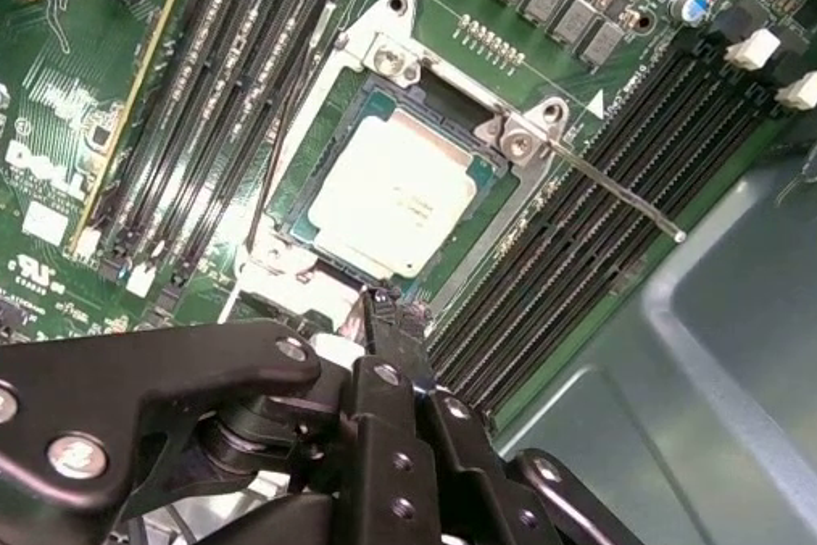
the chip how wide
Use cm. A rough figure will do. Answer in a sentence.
Width-wise, the chip comes in at 4 cm.
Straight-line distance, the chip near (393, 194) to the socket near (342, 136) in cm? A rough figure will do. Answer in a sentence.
distance from the chip to the socket is roughly 2 cm
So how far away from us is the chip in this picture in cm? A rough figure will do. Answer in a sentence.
From the lens, the chip is about 20 cm away.
